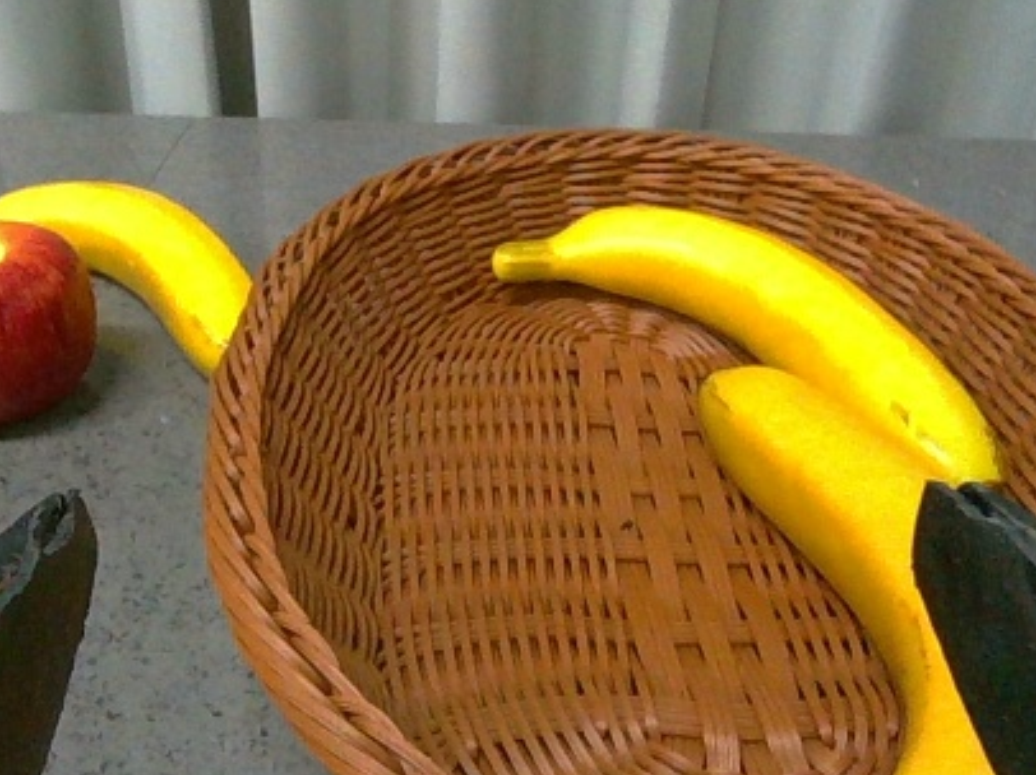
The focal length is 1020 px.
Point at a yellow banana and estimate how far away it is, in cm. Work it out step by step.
Position in the image: (728, 274)
Edges: (567, 227), (974, 404)
Size in the image = √((974 - 567)² + (404 - 227)²) = 444 px
Actual size ≈ 16.1 cm
Distance from the camera = focal length · actual size / size in the image = 1020 · 16.1 / 444 = 37.0 cm
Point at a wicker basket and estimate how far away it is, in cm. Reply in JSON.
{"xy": [506, 597], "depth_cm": 28.7}
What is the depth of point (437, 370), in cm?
38.0
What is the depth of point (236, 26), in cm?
64.0
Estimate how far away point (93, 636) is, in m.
0.284
